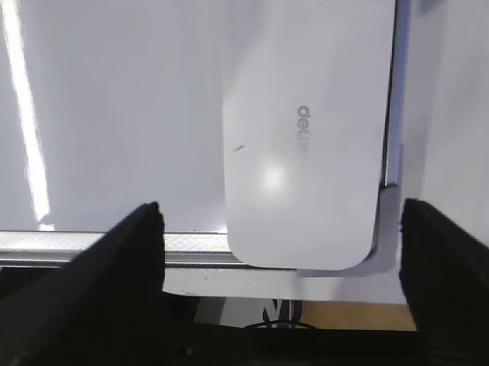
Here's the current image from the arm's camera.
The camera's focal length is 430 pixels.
[request] Give me the fingertip distance to the eraser at (304, 111). (in cm) Digits only.
[reply] 5.2
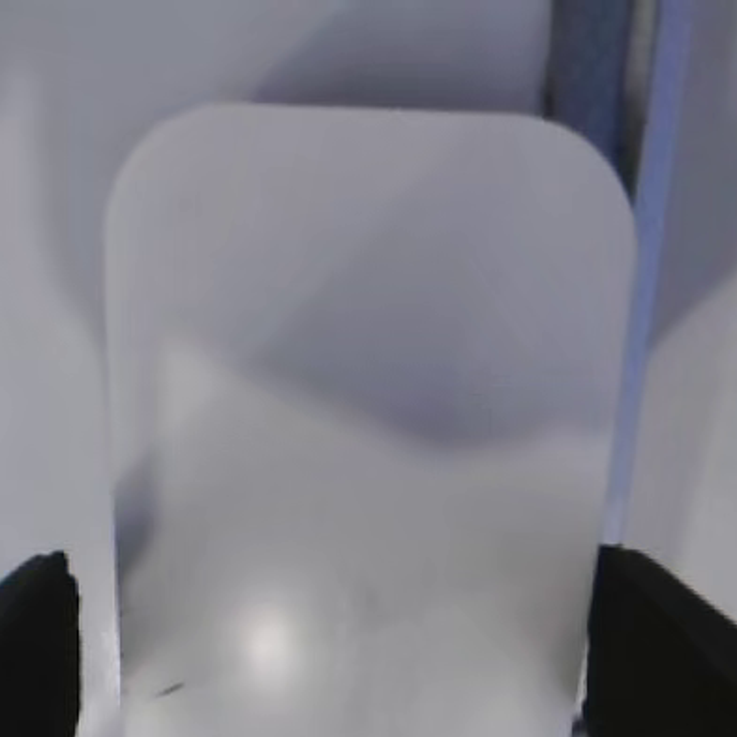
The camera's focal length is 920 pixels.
[request] Give me the fingertip distance to the white eraser. (in cm) Digits only.
[reply] 2.6
